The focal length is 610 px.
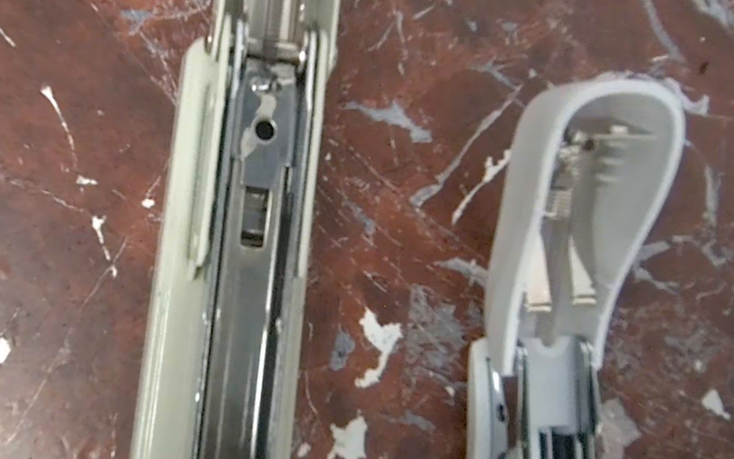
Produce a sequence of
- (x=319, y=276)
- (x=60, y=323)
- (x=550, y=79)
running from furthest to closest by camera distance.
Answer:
(x=550, y=79)
(x=319, y=276)
(x=60, y=323)

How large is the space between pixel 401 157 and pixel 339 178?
0.63 inches

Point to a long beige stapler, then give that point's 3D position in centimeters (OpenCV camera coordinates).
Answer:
(255, 275), at (-2.2, 0.8, 11.5)

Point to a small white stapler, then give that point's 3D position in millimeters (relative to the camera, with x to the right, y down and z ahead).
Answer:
[579,275], at (42, 9, 144)

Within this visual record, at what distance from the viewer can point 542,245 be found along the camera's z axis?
0.141 m

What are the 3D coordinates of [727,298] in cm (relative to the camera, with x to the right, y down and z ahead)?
(8.7, 1.6, 18.3)

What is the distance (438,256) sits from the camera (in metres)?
0.156

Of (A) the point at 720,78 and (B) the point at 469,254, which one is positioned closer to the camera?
(B) the point at 469,254

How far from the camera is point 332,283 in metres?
0.147

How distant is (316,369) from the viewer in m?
0.146

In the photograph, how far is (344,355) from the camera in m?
0.148

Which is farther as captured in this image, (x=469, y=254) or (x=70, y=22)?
(x=469, y=254)

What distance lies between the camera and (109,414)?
0.423 feet

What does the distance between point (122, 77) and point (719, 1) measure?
0.153 metres

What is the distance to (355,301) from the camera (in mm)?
149

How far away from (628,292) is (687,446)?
0.039 metres

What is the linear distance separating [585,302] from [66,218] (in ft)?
0.376

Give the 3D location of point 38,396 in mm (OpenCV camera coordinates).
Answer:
(-73, 35, 124)

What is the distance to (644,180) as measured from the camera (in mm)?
135
